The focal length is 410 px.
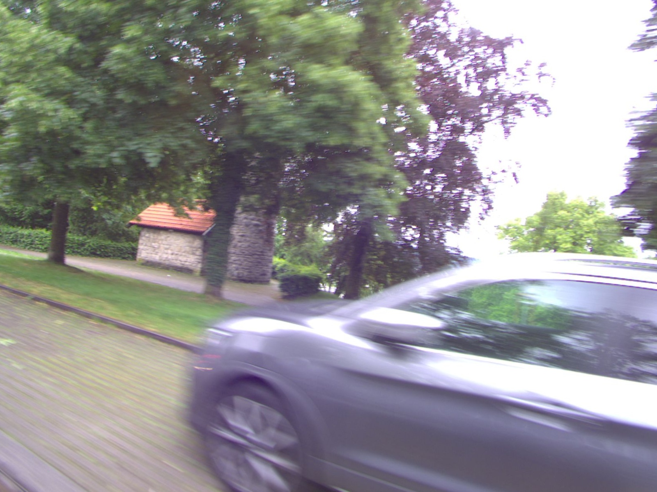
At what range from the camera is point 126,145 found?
7.41m

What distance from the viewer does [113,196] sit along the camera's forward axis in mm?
16702

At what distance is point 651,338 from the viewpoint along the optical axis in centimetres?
169

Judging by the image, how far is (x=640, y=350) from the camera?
5.50 feet

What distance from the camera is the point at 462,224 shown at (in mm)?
17164

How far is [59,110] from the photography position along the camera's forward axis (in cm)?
638

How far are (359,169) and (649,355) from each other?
314 inches

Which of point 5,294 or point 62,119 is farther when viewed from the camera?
point 5,294

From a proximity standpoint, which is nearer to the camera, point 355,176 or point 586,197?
point 355,176

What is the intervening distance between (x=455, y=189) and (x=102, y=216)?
832 inches

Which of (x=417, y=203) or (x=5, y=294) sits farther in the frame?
(x=417, y=203)

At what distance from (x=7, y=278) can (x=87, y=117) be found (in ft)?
13.8

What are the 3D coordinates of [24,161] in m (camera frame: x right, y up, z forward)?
(-5.30, 1.42, 6.83)

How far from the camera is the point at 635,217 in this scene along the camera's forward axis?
24.5 feet

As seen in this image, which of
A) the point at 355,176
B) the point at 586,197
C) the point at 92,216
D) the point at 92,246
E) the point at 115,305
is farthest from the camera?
the point at 586,197

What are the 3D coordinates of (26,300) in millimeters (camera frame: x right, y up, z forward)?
(-5424, -942, 6991)

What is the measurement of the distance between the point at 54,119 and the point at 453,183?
563 inches

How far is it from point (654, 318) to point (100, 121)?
27.3 feet

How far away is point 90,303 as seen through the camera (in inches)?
274

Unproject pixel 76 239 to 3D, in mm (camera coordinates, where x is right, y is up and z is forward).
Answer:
(-16062, 392, 25056)

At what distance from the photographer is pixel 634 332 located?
1.69 m

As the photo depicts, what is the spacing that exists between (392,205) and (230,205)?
4095 mm

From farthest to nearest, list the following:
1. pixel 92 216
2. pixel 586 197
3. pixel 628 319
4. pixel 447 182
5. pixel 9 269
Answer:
pixel 586 197
pixel 92 216
pixel 447 182
pixel 9 269
pixel 628 319
